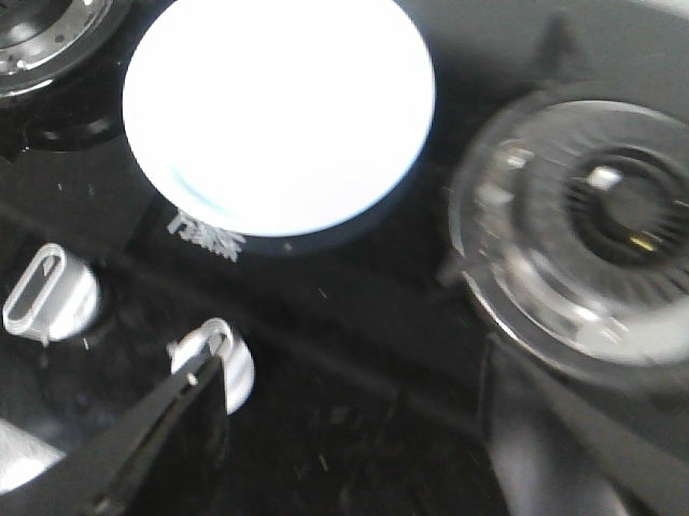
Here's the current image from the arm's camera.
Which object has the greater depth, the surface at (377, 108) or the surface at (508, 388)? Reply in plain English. The surface at (377, 108) lies farther out.
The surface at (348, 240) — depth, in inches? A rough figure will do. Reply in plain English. About 12 in from the camera.
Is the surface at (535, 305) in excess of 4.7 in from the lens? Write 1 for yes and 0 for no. 1
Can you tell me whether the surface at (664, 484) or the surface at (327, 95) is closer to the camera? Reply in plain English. I'd say the surface at (664, 484).
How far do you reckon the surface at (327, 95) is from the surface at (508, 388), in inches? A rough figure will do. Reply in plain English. I'd say 11 in.
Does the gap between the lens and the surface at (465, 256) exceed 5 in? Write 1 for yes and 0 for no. 1
